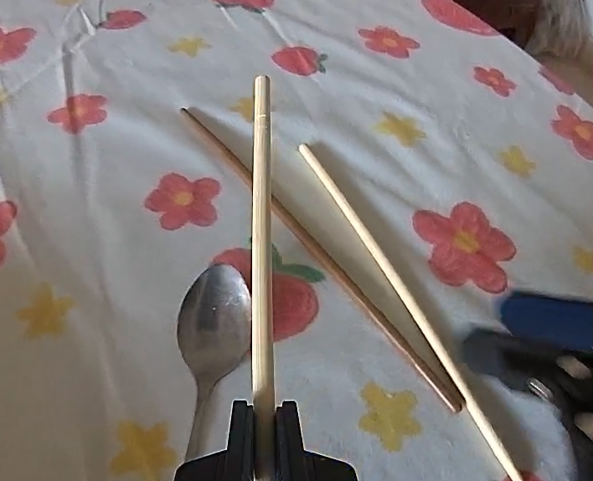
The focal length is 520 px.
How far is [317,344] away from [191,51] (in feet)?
0.708

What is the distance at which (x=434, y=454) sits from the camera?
179 mm

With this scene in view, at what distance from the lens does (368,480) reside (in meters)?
0.171

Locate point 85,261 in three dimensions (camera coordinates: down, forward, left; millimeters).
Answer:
(8, 211, 91)

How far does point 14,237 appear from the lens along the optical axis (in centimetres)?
21.3

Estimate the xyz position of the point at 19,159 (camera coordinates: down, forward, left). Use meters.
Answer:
(-0.046, 0.244, 0.146)

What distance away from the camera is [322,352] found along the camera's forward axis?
0.200m

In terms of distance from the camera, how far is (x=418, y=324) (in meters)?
0.212

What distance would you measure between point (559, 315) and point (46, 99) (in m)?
0.289

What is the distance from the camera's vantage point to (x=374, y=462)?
17.5 centimetres

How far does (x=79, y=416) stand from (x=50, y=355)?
2.9cm

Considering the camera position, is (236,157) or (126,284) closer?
(126,284)

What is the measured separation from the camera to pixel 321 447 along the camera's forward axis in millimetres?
176

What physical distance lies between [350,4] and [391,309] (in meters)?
0.280

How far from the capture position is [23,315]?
0.627ft

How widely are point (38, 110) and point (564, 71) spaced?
5.400 ft

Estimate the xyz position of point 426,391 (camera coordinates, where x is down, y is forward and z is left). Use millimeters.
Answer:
(60, 195, -53)

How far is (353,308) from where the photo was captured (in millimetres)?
215

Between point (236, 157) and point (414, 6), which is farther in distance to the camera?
point (414, 6)

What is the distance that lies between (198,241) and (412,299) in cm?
9.7

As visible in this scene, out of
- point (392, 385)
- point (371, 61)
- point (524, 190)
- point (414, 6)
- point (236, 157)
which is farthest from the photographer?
point (414, 6)

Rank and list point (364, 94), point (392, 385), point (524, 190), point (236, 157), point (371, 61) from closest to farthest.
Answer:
point (392, 385), point (236, 157), point (524, 190), point (364, 94), point (371, 61)

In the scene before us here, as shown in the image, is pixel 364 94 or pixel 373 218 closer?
pixel 373 218
